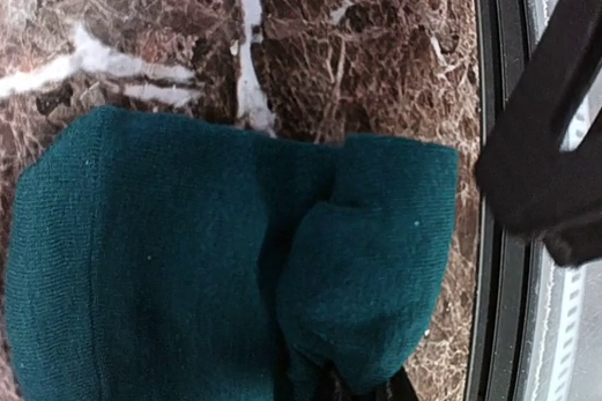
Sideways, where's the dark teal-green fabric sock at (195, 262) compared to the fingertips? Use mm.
Left 35mm.

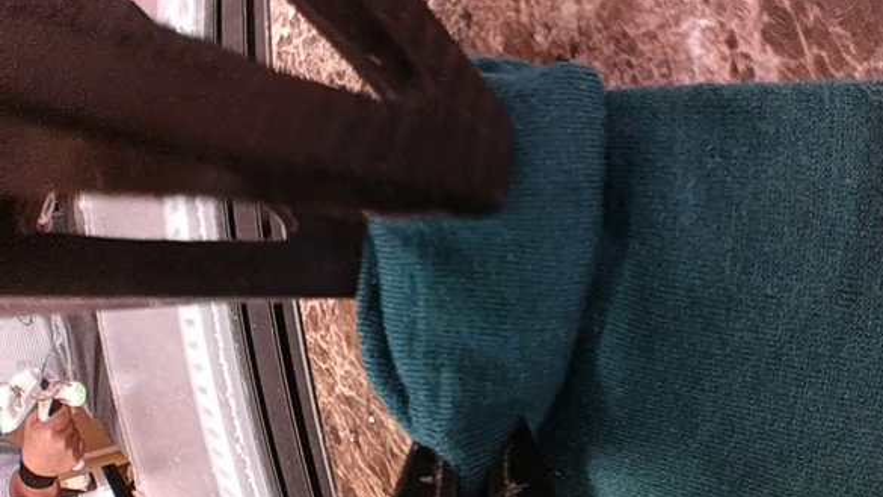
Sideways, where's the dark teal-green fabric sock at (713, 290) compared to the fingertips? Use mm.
Right 32mm.

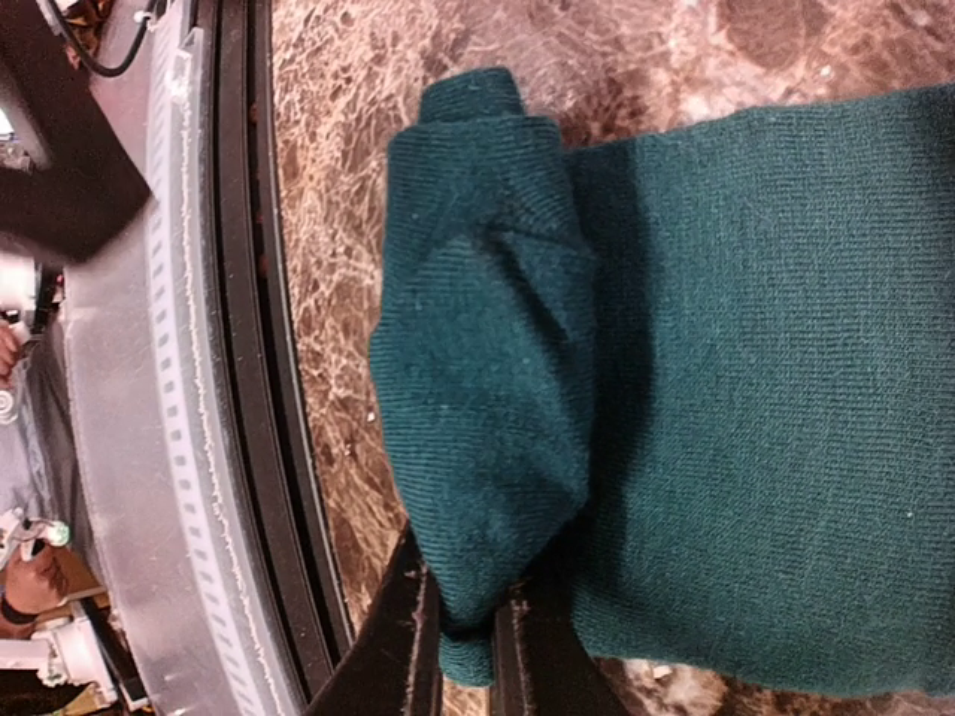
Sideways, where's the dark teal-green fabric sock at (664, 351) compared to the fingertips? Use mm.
Right 26mm.

